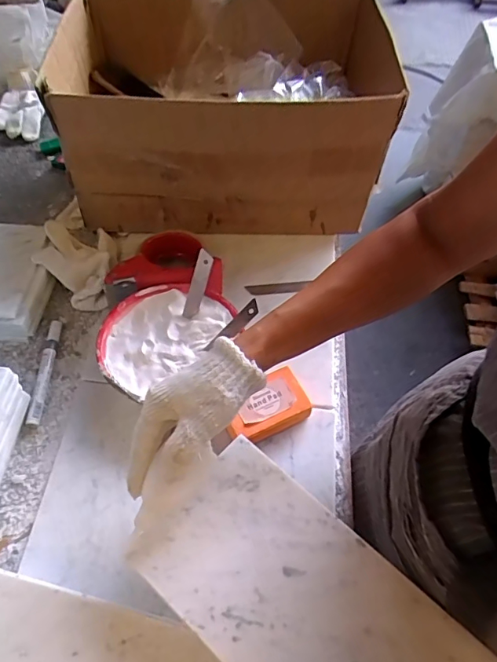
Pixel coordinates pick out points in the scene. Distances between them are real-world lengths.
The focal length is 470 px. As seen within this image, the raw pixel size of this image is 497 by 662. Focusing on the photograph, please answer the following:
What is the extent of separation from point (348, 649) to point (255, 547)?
3.98 inches

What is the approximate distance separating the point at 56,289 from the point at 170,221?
187mm

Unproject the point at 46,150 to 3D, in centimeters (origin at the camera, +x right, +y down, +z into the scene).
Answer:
(-34.9, -31.0, 80.7)

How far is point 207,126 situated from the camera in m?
0.551

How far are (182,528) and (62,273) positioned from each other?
15.04 inches

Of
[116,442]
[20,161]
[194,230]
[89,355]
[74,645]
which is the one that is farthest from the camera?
[20,161]

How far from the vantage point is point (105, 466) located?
1.625 ft

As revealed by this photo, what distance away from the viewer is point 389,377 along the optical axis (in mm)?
1454

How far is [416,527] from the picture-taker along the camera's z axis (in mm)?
381

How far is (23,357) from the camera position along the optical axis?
0.580m

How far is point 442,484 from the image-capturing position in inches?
14.54

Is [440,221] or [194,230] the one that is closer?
[440,221]

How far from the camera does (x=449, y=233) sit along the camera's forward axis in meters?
0.380

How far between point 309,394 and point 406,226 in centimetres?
22.5

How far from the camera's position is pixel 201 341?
53.9 cm

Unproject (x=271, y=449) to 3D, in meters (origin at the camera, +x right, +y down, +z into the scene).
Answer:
(0.025, 0.132, 0.511)

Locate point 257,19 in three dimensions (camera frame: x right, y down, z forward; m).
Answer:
(0.012, -0.446, 0.703)

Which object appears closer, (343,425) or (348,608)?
(348,608)

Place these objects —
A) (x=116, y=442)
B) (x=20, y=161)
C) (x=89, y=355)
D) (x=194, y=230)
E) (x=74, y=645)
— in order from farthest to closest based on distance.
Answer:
(x=20, y=161)
(x=194, y=230)
(x=89, y=355)
(x=116, y=442)
(x=74, y=645)

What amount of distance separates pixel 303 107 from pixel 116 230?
313 mm

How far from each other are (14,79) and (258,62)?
53.2cm

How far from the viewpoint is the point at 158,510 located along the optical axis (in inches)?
14.21

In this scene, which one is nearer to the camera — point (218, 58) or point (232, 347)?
point (232, 347)
